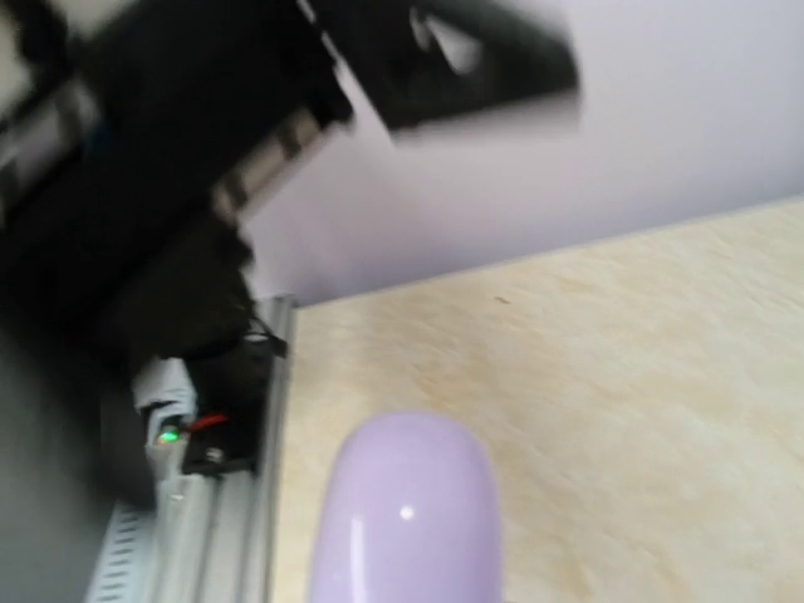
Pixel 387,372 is 0.0 centimeters above the tabletop.
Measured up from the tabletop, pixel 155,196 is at 28.2 centimeters.
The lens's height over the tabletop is 31.4 centimeters.
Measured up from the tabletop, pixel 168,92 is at 30.5 centimeters.
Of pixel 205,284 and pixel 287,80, pixel 205,284 is lower.
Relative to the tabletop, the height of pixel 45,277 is 27.3 centimeters.
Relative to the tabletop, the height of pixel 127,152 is 29.5 centimeters.
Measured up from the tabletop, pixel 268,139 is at 28.6 centimeters.
